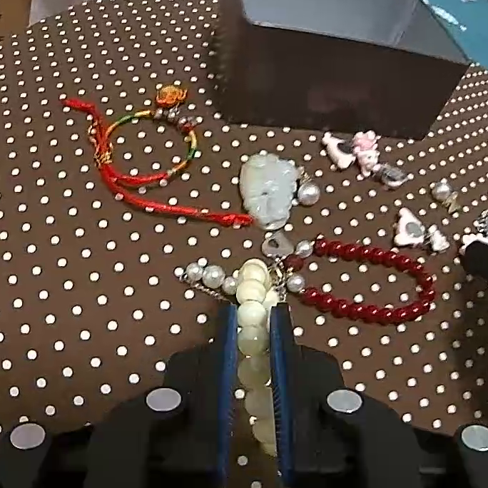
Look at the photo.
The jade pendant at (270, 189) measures 2.9 centimetres across.
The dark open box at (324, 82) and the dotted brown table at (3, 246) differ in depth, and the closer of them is the dotted brown table.
